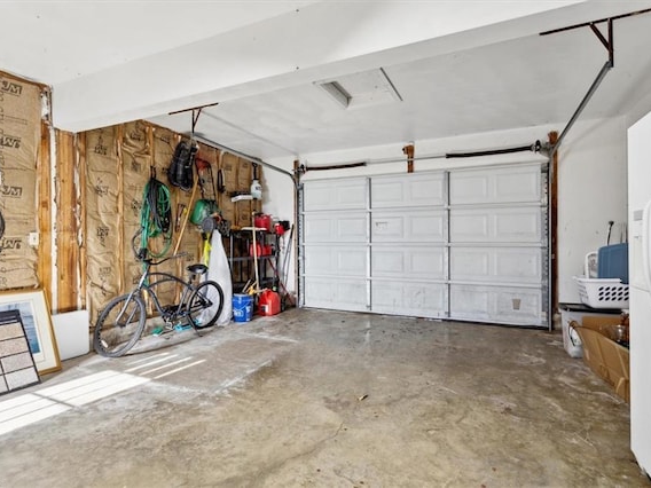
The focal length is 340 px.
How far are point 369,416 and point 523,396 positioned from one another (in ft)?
4.04

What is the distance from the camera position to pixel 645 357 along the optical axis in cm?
165

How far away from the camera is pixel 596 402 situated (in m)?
2.46

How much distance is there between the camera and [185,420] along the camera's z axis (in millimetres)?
2279

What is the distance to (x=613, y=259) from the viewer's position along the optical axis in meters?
3.58

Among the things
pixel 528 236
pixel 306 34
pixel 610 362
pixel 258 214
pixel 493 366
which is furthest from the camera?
pixel 258 214

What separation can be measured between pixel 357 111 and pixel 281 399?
322 cm

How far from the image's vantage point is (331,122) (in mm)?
4421

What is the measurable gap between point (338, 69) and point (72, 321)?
350cm

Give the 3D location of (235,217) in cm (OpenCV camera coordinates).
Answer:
(-155, -47, 586)

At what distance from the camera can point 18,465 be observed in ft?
6.03

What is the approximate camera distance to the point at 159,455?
1.92 meters

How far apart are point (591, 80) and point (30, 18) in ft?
15.3

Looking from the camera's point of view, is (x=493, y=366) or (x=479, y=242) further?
(x=479, y=242)

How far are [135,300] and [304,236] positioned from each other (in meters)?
3.01

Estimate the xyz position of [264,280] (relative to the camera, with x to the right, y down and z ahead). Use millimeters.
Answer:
(-1108, 651, 6153)

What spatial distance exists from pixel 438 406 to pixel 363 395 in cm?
55

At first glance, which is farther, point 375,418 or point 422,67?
point 422,67

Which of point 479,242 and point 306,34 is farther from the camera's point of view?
point 479,242

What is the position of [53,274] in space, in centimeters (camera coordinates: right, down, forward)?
(-269, 30, 337)

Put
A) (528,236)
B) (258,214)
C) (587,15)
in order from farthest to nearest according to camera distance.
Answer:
(258,214) → (528,236) → (587,15)

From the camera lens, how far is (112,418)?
7.57 feet

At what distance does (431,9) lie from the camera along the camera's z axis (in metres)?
1.83
